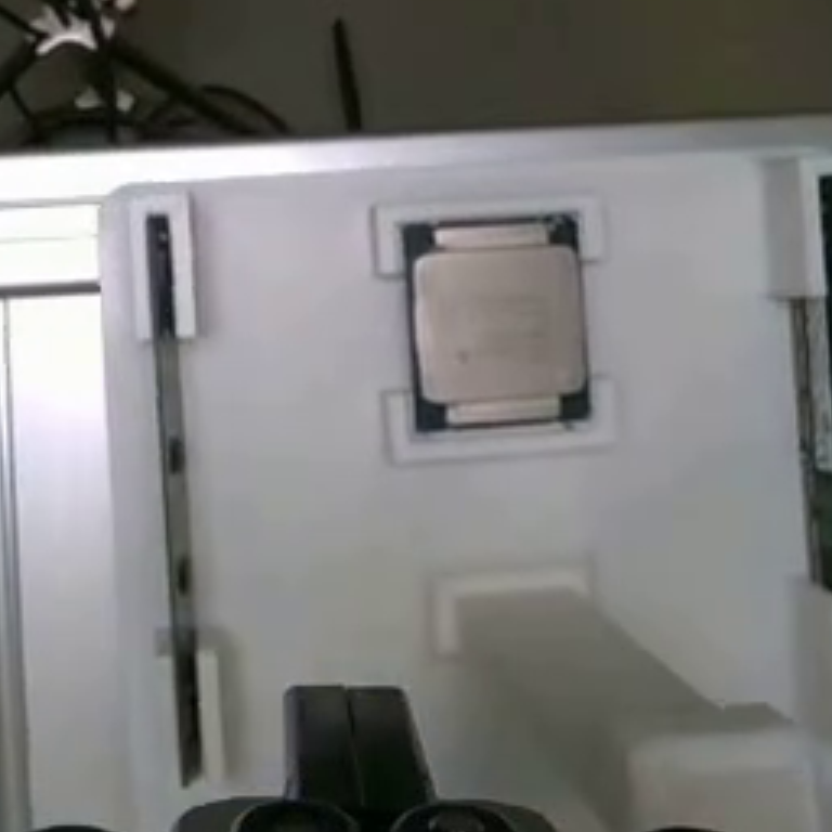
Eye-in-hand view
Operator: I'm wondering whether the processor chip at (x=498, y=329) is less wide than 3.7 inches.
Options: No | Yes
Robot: Yes
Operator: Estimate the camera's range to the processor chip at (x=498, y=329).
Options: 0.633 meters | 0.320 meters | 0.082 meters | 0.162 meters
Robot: 0.320 meters
